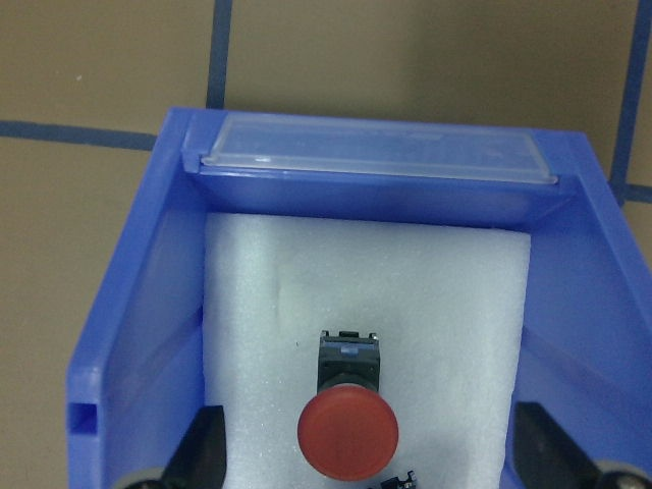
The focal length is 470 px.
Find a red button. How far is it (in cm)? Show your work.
Position in the image: (347, 423)
Endpoints: (313, 398), (383, 468)
Size in the image = √((383 − 313)² + (468 − 398)²) = 99 px
Actual size ≈ 3.7 cm
Depth = focal length × actual size / size in the image = 470 × 3.7 / 99 = 17.6 cm
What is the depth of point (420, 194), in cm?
21.7
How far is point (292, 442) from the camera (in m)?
0.26
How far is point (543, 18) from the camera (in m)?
0.27
